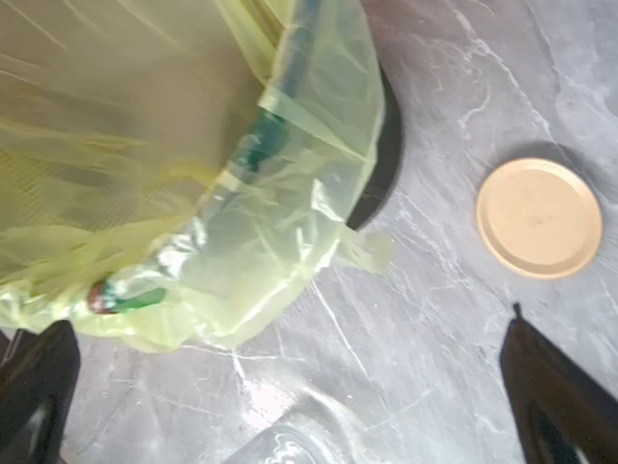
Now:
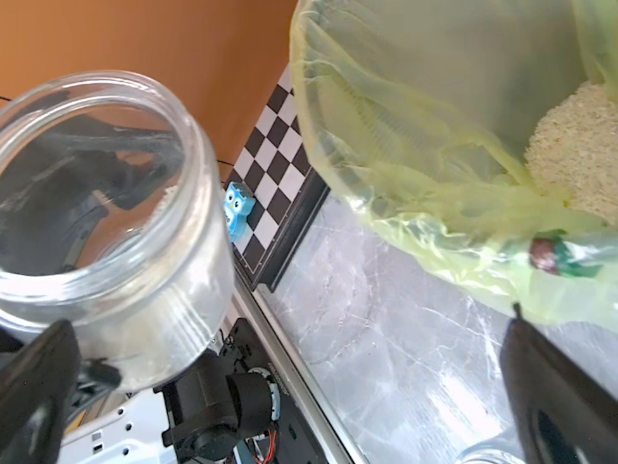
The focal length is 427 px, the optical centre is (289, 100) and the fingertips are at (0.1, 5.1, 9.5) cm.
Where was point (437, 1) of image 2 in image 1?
[109, 45]
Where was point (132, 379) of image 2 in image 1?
out of view
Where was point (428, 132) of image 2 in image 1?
[116, 177]
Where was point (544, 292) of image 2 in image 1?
[155, 322]
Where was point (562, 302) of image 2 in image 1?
[171, 327]
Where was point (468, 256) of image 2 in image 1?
[44, 317]
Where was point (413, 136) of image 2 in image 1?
[99, 184]
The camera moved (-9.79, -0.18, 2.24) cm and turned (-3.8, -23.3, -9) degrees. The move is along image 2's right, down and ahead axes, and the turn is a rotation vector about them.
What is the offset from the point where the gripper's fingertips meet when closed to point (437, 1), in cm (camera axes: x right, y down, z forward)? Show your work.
In image 1: (109, 45)
Lens distortion: small
With the camera's turn undone = (109, 45) rotated by (3.8, 23.3, 9) degrees = (303, 8)
Parallax in x = 303 - 437 = -134 px
Pixels from centre = 303 - 289 = 14 px
Depth = (focal length · move right - pixels from centre · move ahead) / parallax = (427 · (-9.79) - 14 · 2.24) / (-134) = (-4180.33 - 31.36) / (-134) = -4211.69 / (-134) = 31.4 cm
Right of the camera ≈ 10.9 cm
Down from the camera ≈ -6.8 cm
Offset = (right, down, depth) - fingertips = (10.9, -6.8, 31.4) - (0.1, 5.1, 9.5) = (10.8, -11.9, 21.9) cm
Between the fingers? no
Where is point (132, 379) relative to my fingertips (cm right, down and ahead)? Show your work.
In image 1: out of view, so can't triangulate
Depth ≈ 14.5 cm
Right of the camera ≈ -5.3 cm
Down from the camera ≈ 8.9 cm
Offset = (right, down, depth) - fingertips = (-5.3, 8.9, 14.5) - (0.1, 5.1, 9.5) = (-5.4, 3.8, 5.0) cm
Between the fingers? no
